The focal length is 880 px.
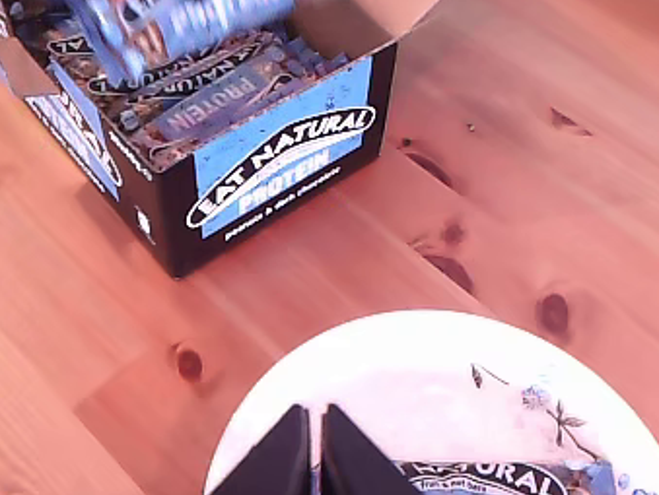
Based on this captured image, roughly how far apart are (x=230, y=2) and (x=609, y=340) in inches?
9.69

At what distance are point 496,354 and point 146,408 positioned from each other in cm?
16.4

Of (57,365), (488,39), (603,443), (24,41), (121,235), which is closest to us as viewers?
(603,443)

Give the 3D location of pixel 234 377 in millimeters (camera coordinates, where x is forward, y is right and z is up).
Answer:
(419, -46, -62)

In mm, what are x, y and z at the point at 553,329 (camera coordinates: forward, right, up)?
(445, 112, -41)

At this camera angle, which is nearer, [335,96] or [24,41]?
[335,96]

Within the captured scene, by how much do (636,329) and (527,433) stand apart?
0.303 feet

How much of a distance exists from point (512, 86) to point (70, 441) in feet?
1.087

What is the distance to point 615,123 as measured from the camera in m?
0.531

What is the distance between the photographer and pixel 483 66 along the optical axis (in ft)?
1.816

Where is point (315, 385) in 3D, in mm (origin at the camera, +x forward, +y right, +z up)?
(390, -6, -61)

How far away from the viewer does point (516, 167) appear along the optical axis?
506 mm

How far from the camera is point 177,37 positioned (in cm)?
39.1

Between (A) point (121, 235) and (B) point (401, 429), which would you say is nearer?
(B) point (401, 429)

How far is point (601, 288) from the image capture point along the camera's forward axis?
1.515 feet

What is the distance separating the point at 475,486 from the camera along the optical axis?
1.195 feet

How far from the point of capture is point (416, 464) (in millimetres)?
374

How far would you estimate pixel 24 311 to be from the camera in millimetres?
433

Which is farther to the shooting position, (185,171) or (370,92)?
(370,92)

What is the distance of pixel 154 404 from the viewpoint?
40.9 cm

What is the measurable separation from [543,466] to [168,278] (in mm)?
203

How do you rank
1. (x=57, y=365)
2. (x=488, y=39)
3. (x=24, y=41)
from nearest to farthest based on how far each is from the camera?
(x=57, y=365), (x=24, y=41), (x=488, y=39)

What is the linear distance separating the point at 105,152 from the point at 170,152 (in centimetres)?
3.4
